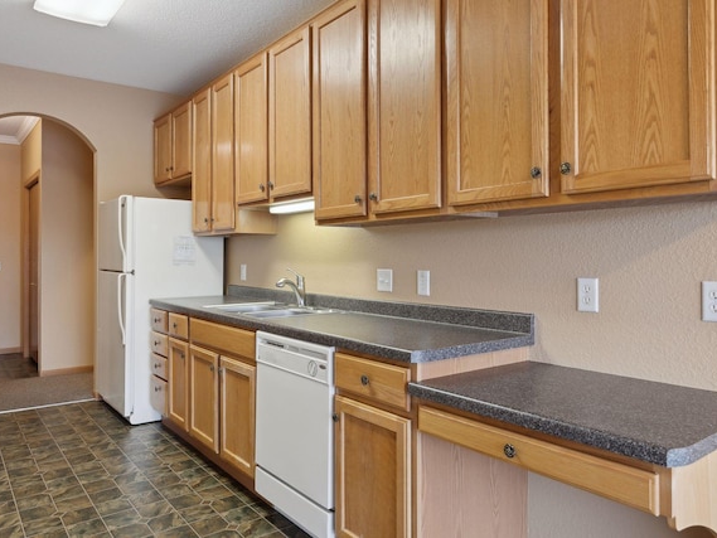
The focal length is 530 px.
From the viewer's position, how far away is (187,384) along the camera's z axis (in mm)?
3168

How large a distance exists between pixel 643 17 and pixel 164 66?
3.40 metres

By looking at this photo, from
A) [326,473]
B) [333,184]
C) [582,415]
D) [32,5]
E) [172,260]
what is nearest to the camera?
[582,415]

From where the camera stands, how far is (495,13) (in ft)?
5.74

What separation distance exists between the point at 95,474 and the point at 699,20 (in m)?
3.17

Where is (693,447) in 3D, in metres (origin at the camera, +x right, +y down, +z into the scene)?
(0.69, 0.37, 1.11)

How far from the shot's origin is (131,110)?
14.3 ft

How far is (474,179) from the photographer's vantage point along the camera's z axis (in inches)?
72.0

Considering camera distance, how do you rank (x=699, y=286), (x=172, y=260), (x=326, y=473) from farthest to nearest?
(x=172, y=260) > (x=326, y=473) > (x=699, y=286)

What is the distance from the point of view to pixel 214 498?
2570mm

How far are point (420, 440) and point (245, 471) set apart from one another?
1242 millimetres

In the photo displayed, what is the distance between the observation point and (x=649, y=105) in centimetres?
139

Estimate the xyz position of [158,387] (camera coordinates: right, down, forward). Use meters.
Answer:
(-1.35, 0.80, 3.58)

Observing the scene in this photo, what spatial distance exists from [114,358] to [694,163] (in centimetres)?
374

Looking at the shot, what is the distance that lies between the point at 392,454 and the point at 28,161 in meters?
5.77

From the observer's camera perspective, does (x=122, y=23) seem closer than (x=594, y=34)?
No

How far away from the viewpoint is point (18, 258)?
6.21m

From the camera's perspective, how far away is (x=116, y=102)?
429 cm

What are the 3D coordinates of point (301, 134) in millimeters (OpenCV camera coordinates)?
(-284, -673, 2661)

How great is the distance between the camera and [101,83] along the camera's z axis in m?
4.23

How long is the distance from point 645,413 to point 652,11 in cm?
102

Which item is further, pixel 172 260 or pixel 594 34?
pixel 172 260

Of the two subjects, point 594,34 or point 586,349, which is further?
point 586,349
